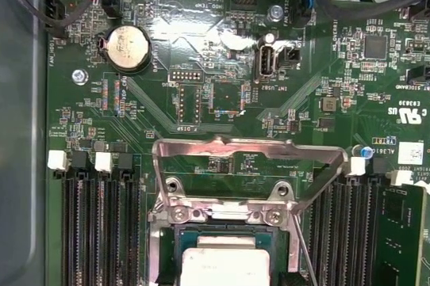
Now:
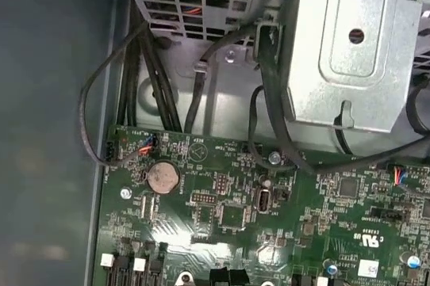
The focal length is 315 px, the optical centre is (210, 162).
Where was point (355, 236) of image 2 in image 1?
[390, 111]
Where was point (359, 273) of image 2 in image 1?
[400, 161]
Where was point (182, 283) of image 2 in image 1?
[167, 194]
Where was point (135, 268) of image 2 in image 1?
[98, 167]
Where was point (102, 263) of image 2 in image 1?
[51, 164]
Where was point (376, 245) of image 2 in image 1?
[418, 121]
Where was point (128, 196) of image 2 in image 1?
[84, 80]
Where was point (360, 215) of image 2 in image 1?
[394, 83]
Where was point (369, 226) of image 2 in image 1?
[406, 96]
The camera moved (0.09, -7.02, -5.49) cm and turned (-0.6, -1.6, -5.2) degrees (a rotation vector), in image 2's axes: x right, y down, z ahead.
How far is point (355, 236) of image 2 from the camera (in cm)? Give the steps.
Same point in image 1: (390, 111)
Lens distortion: small
Corrected for the turn = (390, 111) rotated by (0.6, 1.6, 5.2) degrees = (406, 124)
Parallax in y = 124 − 236 = -112 px
Pixels from centre = 124 − 162 = -38 px
Depth = (focal length × move down − pixels from centre × move ahead) / parallax = (315 × (-7.02) − (-38) × (-5.49)) / (-112) = (-2211.3 − 208.62) / (-112) = -2419.92 / (-112) = 21.6 cm
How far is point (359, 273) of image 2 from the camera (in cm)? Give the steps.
Same point in image 1: (400, 161)
Lens distortion: small
Corrected for the turn = (400, 161) rotated by (0.6, 1.6, 5.2) degrees = (412, 176)
Parallax in y = 176 − 273 = -97 px
Pixels from centre = 176 − 162 = 14 px
Depth = (focal length × move down − pixels from centre × move ahead) / parallax = (315 × (-7.02) − 14 × (-5.49)) / (-97) = (-2211.3 − (-76.86)) / (-97) = -2134.44 / (-97) = 22.0 cm
